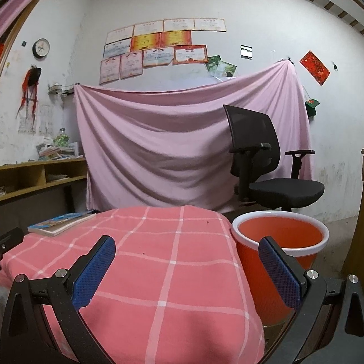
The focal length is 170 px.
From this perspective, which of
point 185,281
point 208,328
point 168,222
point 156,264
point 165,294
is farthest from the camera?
point 168,222

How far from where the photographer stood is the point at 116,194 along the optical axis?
119.6 cm

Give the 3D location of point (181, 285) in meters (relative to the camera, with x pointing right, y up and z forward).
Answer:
(-0.001, -0.134, 0.195)

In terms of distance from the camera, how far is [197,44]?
1114mm

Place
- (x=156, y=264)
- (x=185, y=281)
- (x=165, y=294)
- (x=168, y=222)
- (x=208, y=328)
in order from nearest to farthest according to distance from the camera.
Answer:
(x=208, y=328) < (x=165, y=294) < (x=185, y=281) < (x=156, y=264) < (x=168, y=222)

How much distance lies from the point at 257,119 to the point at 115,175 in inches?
43.03

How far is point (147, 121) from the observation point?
1.18 metres

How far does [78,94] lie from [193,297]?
155.9cm

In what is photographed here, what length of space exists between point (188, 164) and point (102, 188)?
25.63 inches

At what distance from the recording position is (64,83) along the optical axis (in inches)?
47.00

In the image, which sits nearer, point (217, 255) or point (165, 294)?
point (165, 294)

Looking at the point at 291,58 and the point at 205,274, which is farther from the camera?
the point at 291,58

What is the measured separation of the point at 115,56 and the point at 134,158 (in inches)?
38.98

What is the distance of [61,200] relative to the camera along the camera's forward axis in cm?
126.1

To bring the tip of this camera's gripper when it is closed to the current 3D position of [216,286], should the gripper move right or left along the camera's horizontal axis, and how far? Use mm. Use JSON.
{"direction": "right", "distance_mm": 42}

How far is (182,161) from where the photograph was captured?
117.6 cm

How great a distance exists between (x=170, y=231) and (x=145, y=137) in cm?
94.2

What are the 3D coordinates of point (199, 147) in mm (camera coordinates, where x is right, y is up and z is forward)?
(122, 240, 1173)

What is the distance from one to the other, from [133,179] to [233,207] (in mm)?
743

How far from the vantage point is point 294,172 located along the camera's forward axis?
3.267 ft

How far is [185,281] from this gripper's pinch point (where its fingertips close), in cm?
12.1

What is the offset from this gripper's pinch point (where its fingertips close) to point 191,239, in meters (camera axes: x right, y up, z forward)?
(0.015, -0.073, 0.199)

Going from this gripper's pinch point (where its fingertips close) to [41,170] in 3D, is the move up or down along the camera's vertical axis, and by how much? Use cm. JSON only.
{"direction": "up", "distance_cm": 11.1}

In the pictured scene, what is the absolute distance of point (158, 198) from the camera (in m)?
1.22

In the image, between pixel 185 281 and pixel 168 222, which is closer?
pixel 185 281

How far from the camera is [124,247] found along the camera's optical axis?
288mm

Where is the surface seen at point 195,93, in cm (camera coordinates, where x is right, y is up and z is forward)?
(9.2, 64.2, 112.9)
